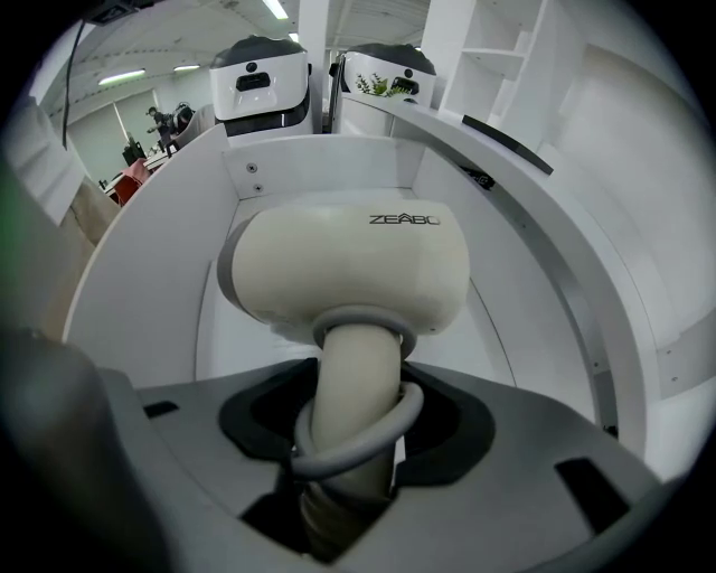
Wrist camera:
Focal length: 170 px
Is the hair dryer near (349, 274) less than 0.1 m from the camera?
Yes.
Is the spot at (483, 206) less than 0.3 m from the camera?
Yes.
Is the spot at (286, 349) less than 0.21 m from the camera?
Yes.
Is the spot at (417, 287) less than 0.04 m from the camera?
No.
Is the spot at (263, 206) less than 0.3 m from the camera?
Yes.
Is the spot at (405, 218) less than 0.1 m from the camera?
Yes.
